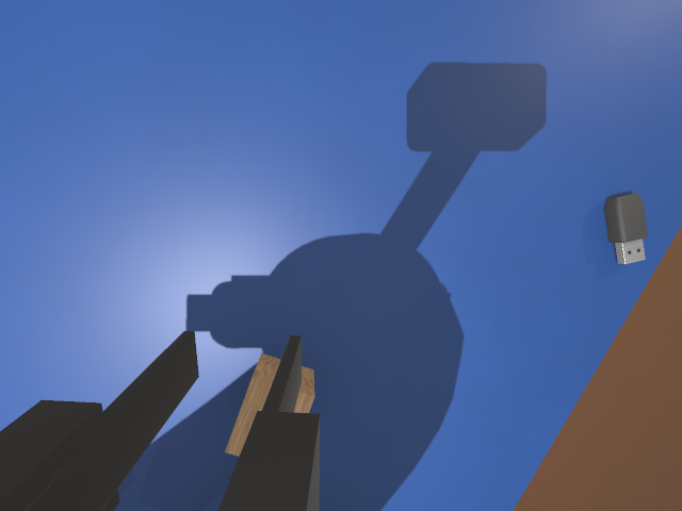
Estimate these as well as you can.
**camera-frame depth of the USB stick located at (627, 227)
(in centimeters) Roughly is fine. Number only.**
18

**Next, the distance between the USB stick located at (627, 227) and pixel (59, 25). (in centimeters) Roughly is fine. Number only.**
29

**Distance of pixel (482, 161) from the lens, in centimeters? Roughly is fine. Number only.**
18

